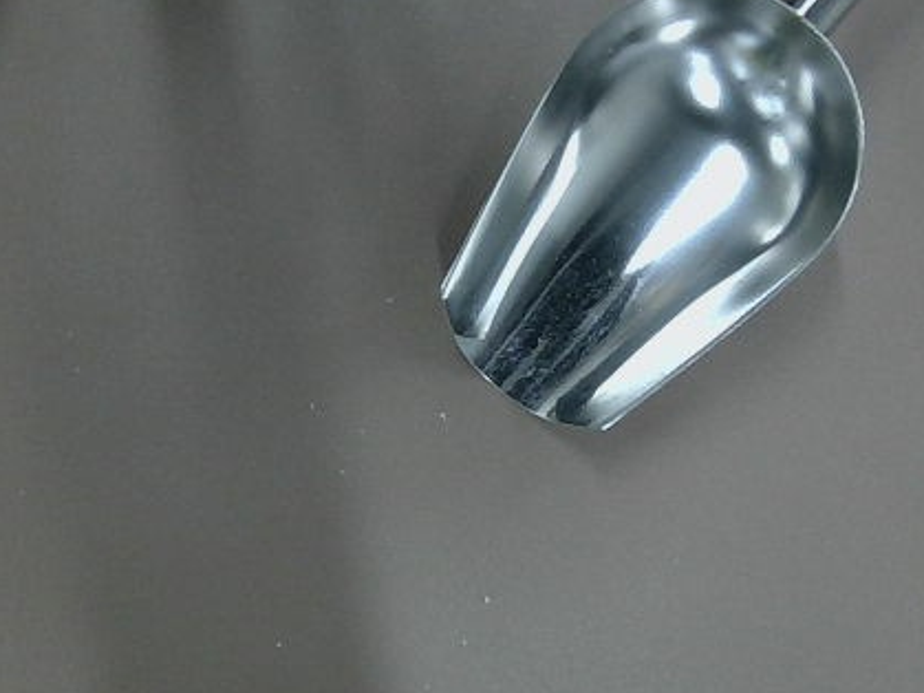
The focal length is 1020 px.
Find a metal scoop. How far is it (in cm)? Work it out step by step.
Position in the image: (656, 259)
Edge pixels: (621, 14), (859, 177)
Span in pixels = √((859 − 621)² + (177 − 14)²) = 288 px
Real span ≈ 9.0 cm
Depth = focal length × real span / span in pixels = 1020 × 9.0 / 288 = 31.9 cm
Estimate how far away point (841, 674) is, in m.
0.35
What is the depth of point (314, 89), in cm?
34.2
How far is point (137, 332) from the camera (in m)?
0.34
